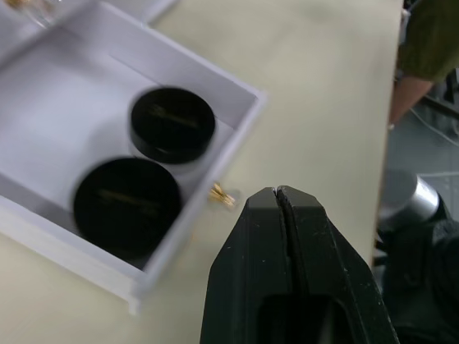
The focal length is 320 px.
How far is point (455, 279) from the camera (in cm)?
28.3
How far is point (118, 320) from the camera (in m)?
0.167
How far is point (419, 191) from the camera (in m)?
0.418
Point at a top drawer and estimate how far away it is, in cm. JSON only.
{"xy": [13, 25], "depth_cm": 14.7}
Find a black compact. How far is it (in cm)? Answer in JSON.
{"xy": [172, 121], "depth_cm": 19.5}
